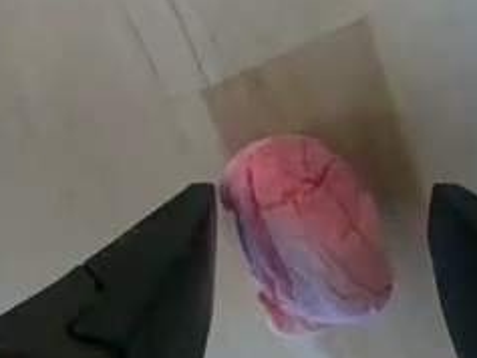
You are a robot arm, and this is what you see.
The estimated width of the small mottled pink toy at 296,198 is 2 cm.
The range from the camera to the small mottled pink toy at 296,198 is 10 cm.
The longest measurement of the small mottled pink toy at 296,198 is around 3 cm.
